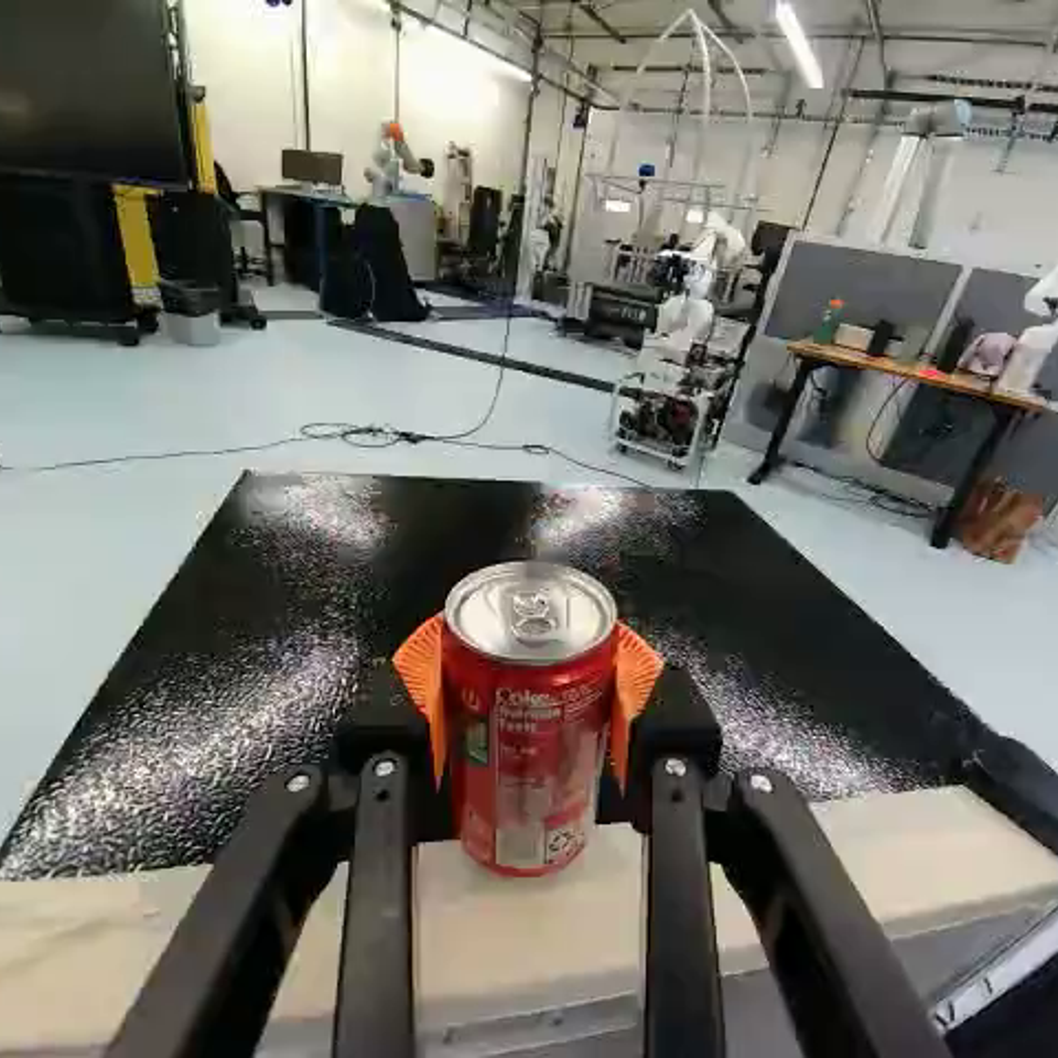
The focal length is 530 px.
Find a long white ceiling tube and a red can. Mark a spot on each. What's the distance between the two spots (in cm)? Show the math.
Long white ceiling tube: at (796, 45), depth ~ 535.1 cm
Red can: at (530, 739), depth ~ 16.4 cm
Offset across the image ~ 603.0 cm
Depth offset = 535.1 - 16.4 = 518.7 cm
Distance = sqrt(offset across the image**2 + depth offset**2) = sqrt(603.0**2 + 518.7**2) = 795.4 cm
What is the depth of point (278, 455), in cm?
229.6
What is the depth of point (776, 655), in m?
0.337
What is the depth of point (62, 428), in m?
2.197
